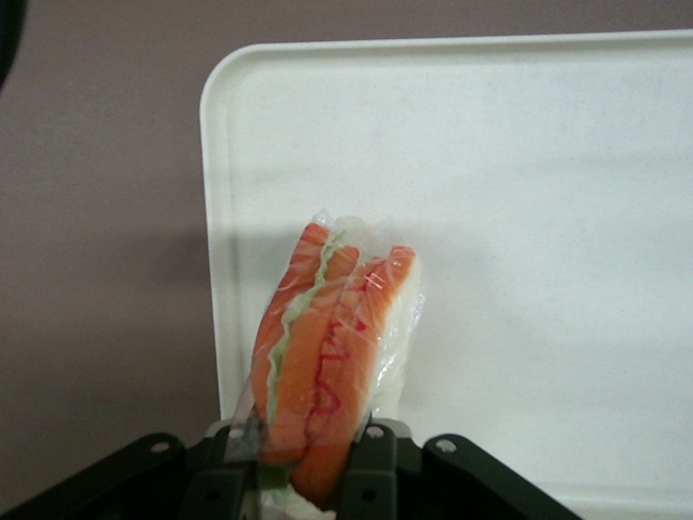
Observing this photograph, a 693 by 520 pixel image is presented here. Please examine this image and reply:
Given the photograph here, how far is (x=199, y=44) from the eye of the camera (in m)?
0.22

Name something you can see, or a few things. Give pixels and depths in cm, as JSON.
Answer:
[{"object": "sandwich", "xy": [330, 358], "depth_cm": 13.9}]

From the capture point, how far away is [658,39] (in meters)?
0.20

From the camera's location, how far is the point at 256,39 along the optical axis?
0.22 meters

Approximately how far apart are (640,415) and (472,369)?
0.10m

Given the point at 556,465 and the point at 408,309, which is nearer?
the point at 408,309

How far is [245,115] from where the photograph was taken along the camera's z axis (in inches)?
8.83

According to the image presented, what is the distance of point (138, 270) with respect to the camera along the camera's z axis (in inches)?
9.90

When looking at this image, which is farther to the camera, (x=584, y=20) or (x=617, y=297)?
(x=617, y=297)

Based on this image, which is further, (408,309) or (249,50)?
(249,50)

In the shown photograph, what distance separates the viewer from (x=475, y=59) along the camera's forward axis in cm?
21.1

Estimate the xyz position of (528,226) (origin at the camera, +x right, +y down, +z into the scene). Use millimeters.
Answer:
(96, -21, 224)

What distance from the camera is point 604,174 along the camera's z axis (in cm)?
21.6

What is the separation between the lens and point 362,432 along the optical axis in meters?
0.12

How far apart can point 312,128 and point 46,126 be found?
0.16 metres

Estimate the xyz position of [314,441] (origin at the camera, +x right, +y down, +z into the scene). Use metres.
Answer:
(-0.010, 0.049, 0.117)

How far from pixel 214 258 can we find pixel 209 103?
0.273 ft

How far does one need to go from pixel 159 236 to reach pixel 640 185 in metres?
0.27
